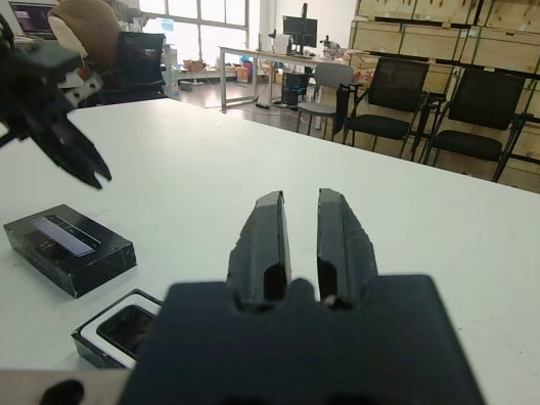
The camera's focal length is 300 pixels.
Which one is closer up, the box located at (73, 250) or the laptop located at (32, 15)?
Going with the box.

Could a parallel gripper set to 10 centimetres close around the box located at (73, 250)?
Yes.

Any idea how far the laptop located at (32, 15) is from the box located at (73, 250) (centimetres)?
Just about 292.8 centimetres.

